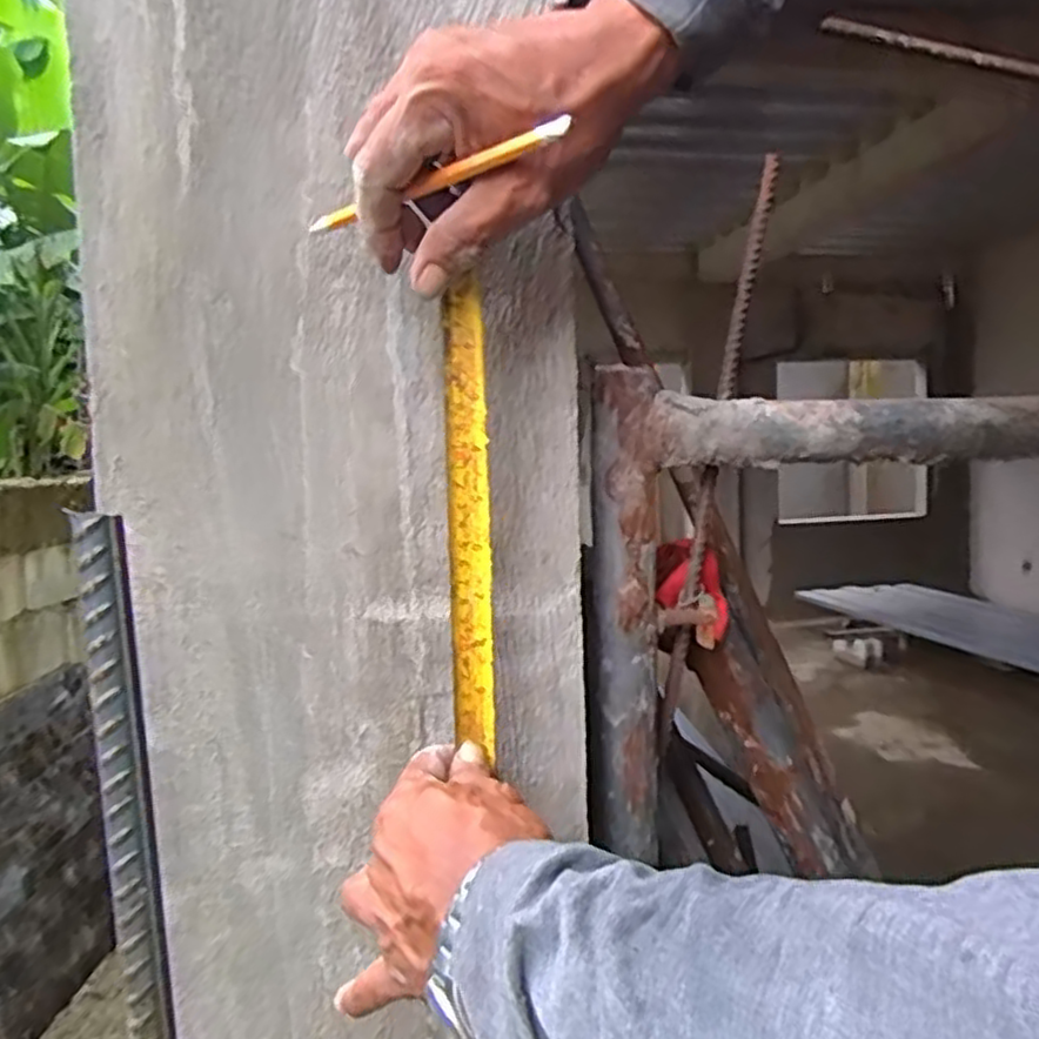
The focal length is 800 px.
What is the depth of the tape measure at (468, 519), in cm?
41.4
